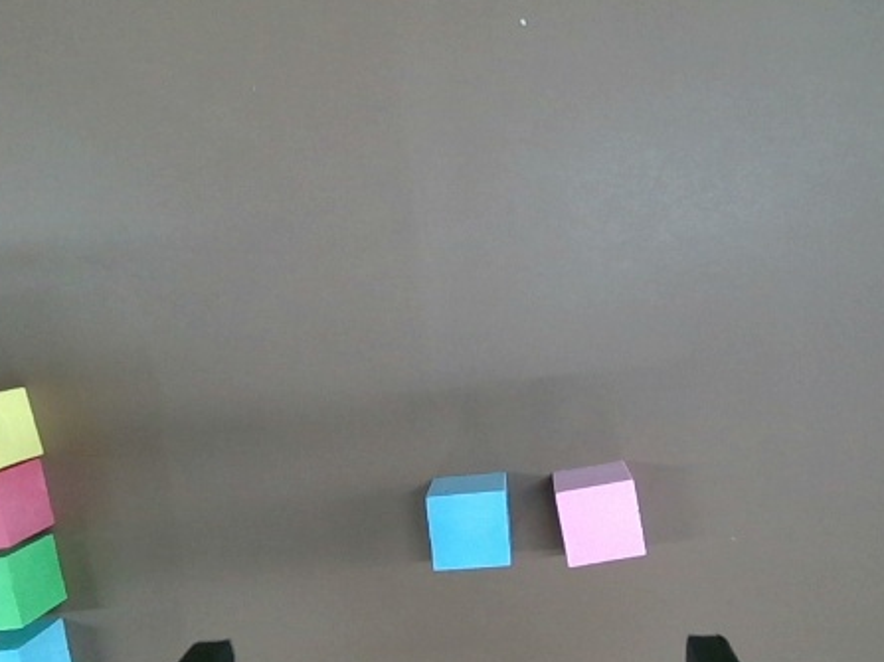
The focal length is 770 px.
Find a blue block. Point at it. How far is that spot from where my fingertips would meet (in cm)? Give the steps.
Where the fingertips would meet: pixel (462, 651), depth ≈ 16.4 cm
Blue block: pixel (465, 506), depth ≈ 58.7 cm
Forward = object depth - fingertip depth = 58.7 - 16.4 = 42.3 cm
Right of the fingertips ≈ -2.6 cm
Down from the fingertips ≈ 4.3 cm
Distance = sqrt(forward^2 + right^2 + down^2) = sqrt(42.3^2 + (-2.6)^2 + 4.3^2) = 42.6 cm
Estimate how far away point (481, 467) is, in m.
0.641
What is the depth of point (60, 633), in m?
0.661
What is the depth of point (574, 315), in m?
0.622
